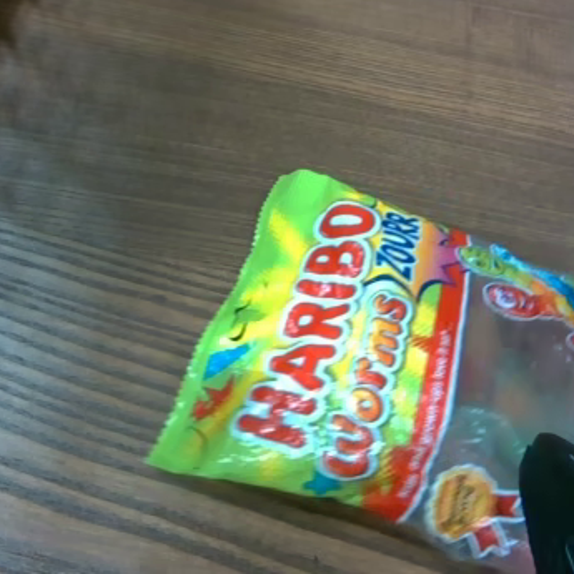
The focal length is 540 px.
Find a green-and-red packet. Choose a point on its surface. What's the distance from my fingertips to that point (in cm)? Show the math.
Where the fingertips would meet: pixel (242, 467), depth ≈ 9.5 cm
Green-and-red packet: pixel (403, 350), depth ≈ 17.3 cm
Ahead = object depth − fingertip depth = 17.3 − 9.5 = 7.8 cm
Right of the fingertips ≈ 5.1 cm
Down from the fingertips ≈ -1.0 cm
Straight-line distance = √(ahead² + right² + down²) = √(7.8² + 5.1² + (-1.0)²) = 9.4 cm
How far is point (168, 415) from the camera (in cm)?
19.8
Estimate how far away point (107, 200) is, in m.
0.24
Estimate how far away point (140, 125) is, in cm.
26.1
